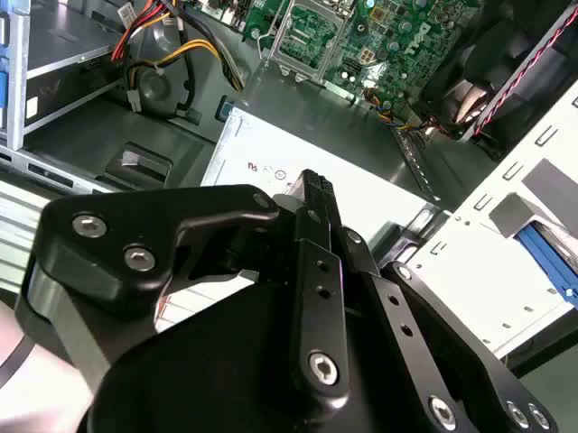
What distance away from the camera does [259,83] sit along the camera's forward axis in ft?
0.812

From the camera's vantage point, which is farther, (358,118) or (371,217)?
(358,118)

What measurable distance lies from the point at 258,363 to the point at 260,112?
0.532 feet

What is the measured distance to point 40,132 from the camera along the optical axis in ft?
0.800

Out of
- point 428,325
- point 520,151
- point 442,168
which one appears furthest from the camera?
point 442,168

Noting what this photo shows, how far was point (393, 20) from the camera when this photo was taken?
0.285 meters

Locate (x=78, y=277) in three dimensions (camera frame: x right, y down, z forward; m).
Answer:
(-0.040, 0.012, 0.067)

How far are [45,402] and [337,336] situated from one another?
44.3 centimetres

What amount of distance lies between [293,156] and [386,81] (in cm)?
15.7

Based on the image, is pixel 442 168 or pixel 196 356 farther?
pixel 442 168

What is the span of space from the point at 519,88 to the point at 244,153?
0.146 metres

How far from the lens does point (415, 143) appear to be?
312mm

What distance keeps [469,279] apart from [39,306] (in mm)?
484

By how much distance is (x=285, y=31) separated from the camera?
0.953ft

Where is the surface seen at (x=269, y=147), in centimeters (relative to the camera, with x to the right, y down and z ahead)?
(-1.0, -3.8, 20.4)

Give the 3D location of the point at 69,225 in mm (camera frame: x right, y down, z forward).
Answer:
(-44, 2, 71)

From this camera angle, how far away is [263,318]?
7.9 cm

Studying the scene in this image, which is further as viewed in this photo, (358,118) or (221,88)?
(221,88)

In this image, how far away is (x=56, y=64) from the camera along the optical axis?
0.219 meters

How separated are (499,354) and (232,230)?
58.3 cm

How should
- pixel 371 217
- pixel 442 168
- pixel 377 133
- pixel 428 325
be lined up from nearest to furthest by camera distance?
pixel 428 325 < pixel 371 217 < pixel 442 168 < pixel 377 133

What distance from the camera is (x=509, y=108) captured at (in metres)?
0.185

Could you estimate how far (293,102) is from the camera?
0.247m
